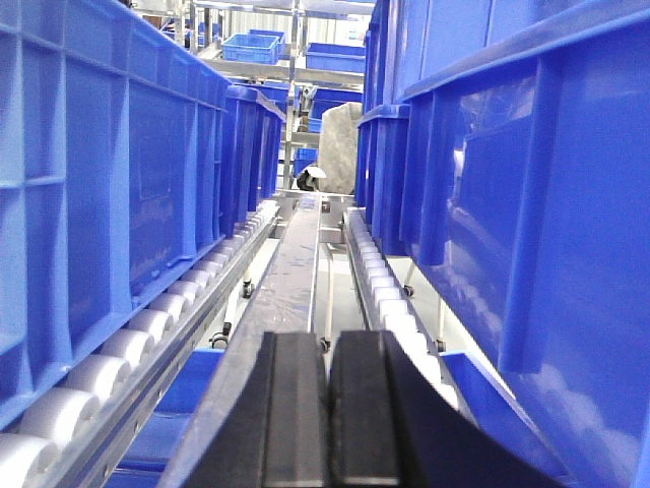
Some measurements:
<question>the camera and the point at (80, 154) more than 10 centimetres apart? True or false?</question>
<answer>True</answer>
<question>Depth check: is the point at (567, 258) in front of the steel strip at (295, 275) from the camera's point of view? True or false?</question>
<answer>True</answer>
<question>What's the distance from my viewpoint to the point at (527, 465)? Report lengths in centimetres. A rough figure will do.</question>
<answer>7 centimetres</answer>
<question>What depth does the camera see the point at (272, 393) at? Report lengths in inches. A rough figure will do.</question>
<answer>3 inches</answer>
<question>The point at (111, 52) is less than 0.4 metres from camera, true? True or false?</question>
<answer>True</answer>
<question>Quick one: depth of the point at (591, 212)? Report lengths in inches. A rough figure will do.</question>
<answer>7 inches</answer>
